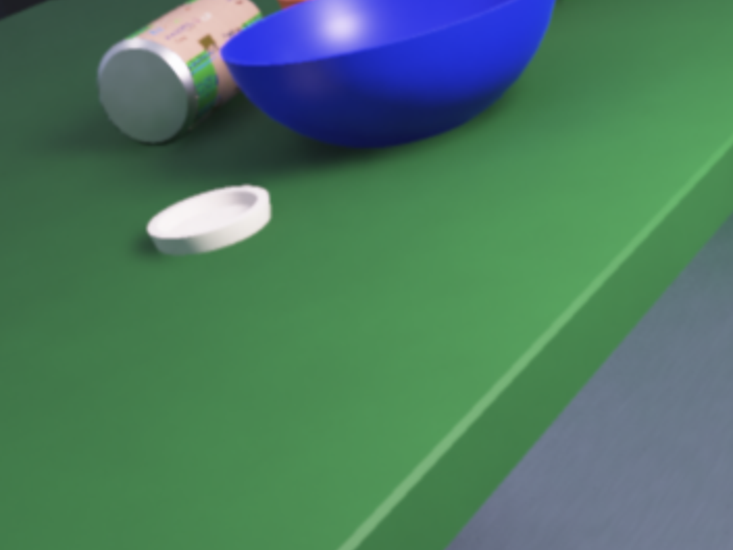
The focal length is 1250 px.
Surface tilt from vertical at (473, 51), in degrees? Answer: 21
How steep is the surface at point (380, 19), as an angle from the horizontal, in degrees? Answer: 65
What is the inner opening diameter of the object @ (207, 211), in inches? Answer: 1.9
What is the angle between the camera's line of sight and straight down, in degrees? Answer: 68
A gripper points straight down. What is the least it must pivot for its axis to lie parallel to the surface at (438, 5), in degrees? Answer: 24
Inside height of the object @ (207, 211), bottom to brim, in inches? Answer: 0.3
